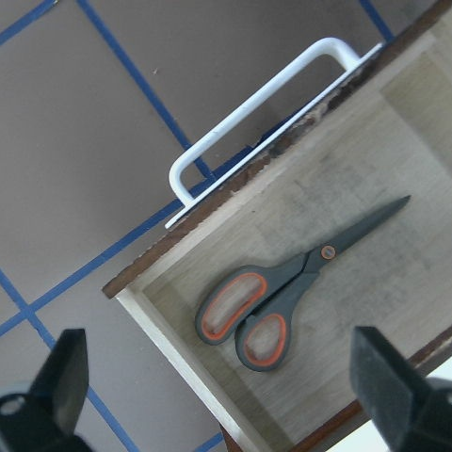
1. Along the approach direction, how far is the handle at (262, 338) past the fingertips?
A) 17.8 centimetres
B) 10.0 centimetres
A) 17.8 centimetres
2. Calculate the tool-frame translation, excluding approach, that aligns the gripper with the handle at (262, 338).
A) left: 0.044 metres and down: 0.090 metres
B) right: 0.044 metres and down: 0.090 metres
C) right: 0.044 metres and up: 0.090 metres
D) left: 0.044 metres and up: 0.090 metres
B) right: 0.044 metres and down: 0.090 metres
